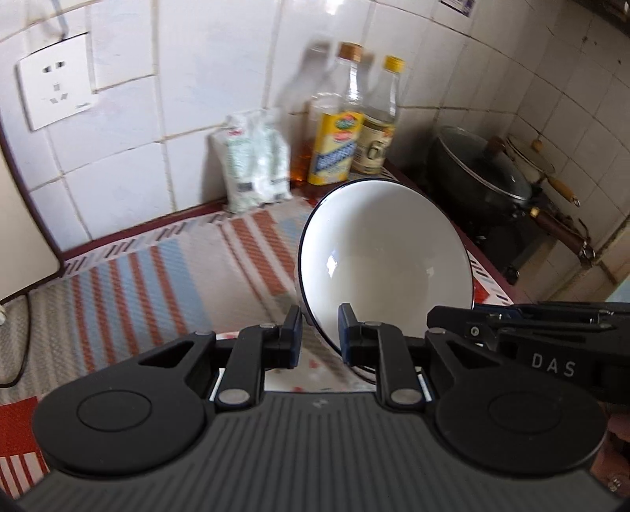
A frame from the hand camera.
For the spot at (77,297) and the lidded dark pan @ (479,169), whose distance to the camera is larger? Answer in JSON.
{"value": "lidded dark pan @ (479,169)"}
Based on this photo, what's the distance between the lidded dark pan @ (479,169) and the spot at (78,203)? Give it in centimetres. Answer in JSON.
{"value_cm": 70}
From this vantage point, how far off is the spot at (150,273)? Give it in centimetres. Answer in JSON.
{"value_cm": 35}
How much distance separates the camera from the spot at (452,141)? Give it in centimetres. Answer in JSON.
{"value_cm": 56}
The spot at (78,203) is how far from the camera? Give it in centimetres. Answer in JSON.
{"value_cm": 31}
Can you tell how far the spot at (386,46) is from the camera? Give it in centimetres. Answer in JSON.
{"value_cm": 41}
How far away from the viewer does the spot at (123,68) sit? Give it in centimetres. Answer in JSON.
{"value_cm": 23}
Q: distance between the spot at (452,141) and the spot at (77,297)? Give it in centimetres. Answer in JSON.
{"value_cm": 73}
